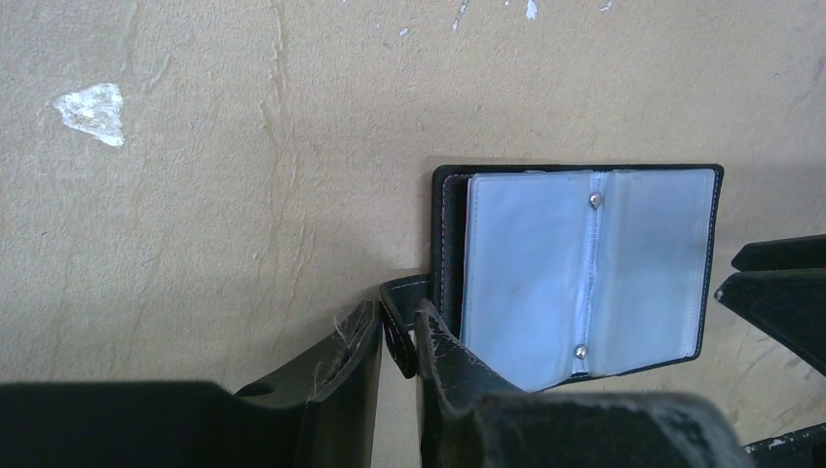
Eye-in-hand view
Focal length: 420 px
Looking at the card holder located at (578, 287), how wide is it?
Approximately 97 millimetres.

